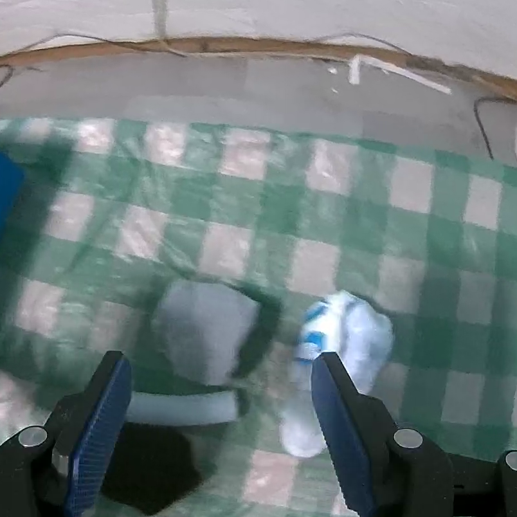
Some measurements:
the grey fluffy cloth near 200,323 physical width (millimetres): 49
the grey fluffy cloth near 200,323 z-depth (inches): 7.9
